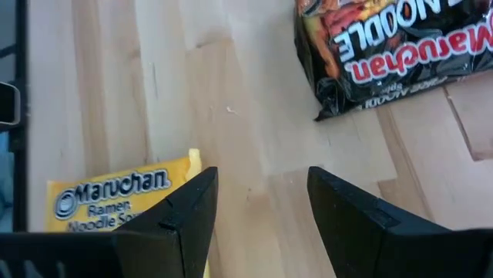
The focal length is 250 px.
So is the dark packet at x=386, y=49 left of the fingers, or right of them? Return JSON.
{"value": "right"}
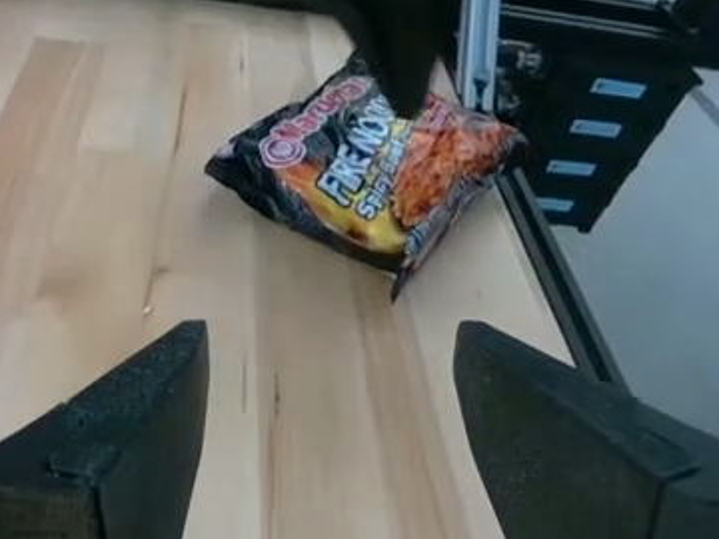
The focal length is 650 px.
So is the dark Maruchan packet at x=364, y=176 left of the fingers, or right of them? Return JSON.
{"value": "right"}
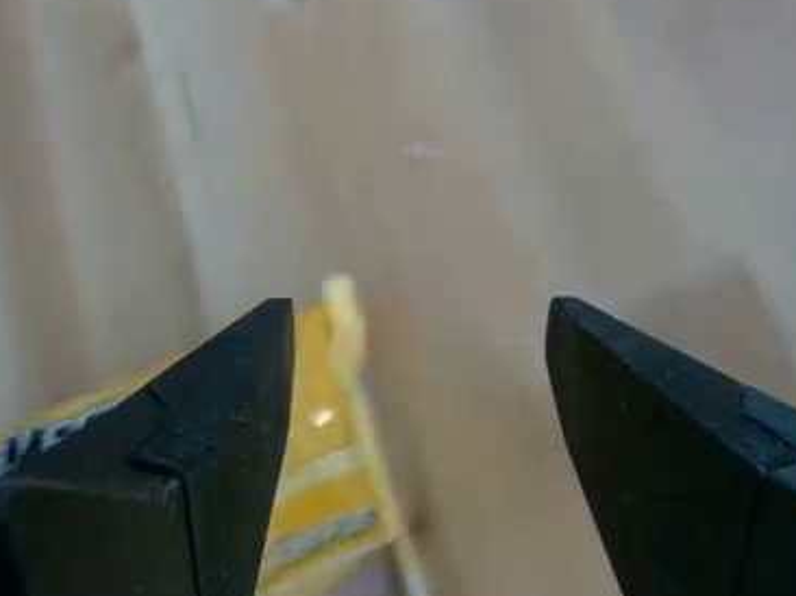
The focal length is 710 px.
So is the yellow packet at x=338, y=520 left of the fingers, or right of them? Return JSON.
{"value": "left"}
